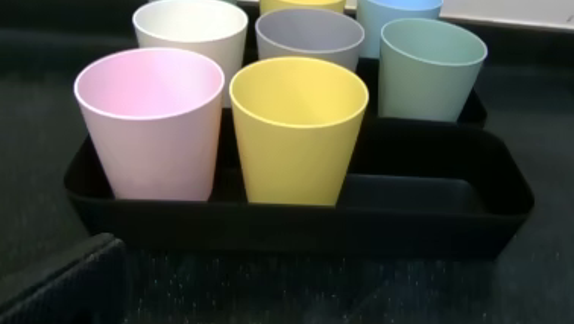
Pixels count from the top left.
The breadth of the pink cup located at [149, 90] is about 2.6 inches.
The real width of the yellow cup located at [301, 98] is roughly 2.5 inches.
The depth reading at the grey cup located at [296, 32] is 14.5 inches.
